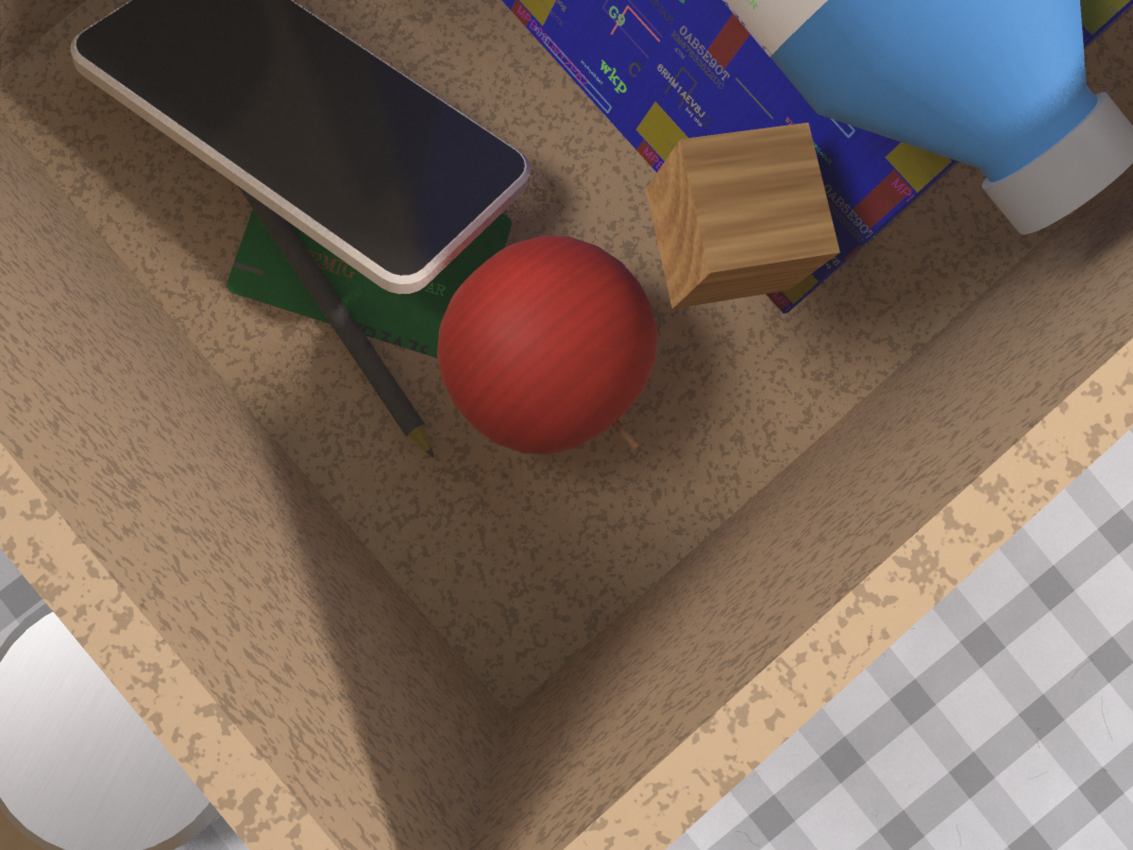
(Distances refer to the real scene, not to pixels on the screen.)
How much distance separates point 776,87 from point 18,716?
0.949 ft

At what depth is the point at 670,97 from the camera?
344 mm

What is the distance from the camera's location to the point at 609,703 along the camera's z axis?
0.242 meters

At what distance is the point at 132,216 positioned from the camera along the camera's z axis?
1.285 feet

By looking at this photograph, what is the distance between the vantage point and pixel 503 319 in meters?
0.323

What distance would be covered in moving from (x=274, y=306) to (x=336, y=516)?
7.5 cm

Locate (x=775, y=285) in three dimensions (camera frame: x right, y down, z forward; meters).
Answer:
(0.059, -0.039, 0.322)

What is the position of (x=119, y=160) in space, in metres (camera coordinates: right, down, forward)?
(-0.154, -0.091, 0.393)

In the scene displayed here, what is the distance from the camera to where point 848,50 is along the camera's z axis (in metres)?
0.223

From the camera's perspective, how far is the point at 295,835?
6.41 inches

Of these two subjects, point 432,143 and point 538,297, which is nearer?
point 538,297

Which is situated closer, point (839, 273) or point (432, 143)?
point (432, 143)

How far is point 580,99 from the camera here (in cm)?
39.6

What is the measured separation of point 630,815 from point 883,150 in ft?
0.674

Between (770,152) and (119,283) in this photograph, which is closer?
(770,152)

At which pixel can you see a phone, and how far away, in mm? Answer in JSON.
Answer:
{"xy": [310, 128], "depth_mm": 361}

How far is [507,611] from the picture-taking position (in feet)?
1.248

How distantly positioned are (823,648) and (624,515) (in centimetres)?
21.9
